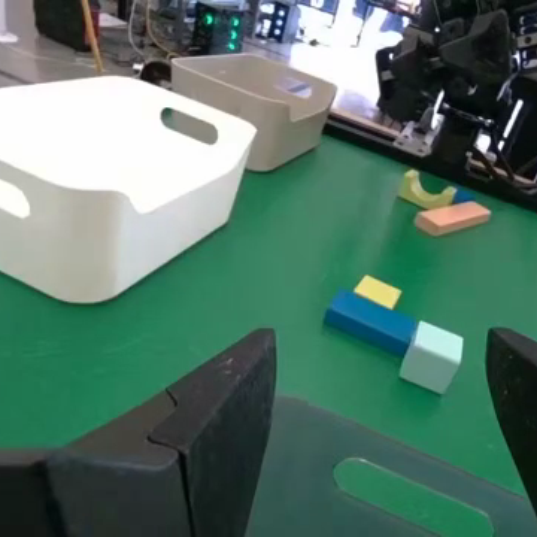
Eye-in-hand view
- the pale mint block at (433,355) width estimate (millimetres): 31
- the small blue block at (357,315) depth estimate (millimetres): 331
